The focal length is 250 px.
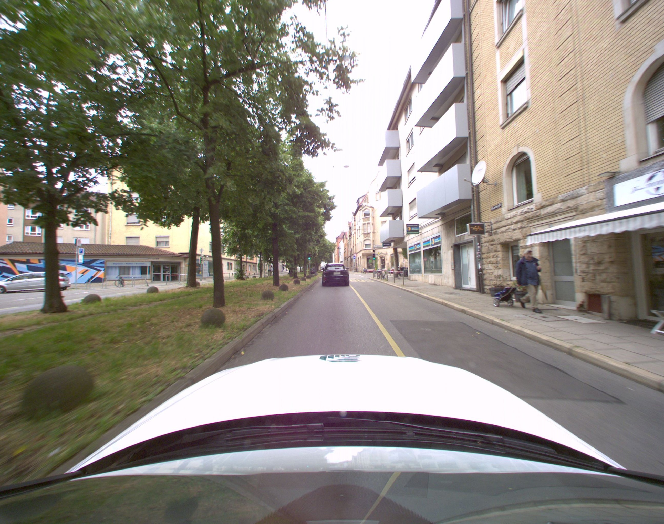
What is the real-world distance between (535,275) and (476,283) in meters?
4.59

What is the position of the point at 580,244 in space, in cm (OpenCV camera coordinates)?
(649, -41, 660)

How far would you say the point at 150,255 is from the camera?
90.1 ft

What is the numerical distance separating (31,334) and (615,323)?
12.0 meters

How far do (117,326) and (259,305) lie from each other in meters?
3.51

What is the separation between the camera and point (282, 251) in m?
17.3

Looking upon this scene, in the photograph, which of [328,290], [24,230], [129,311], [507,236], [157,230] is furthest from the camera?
[24,230]

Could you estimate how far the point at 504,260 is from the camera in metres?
9.88

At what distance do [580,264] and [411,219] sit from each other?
14788 mm

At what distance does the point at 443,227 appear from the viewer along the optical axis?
15061 mm

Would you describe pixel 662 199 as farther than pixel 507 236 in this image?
No

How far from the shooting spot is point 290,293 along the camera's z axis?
38.4 ft

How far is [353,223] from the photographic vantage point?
67129 millimetres

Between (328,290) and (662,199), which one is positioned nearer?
(662,199)

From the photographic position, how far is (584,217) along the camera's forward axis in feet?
21.1

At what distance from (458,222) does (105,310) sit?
1543 centimetres

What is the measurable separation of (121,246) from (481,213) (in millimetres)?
36756

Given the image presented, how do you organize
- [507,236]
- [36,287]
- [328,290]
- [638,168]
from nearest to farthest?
[638,168] → [507,236] → [328,290] → [36,287]

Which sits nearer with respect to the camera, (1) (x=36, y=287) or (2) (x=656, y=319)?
(2) (x=656, y=319)

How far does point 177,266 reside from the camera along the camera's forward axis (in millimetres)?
30893

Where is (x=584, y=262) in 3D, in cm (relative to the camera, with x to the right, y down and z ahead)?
(653, 5, 654)

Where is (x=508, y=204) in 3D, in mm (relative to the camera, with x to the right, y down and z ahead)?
(6583, -2109, 9512)

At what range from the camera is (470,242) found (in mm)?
12409
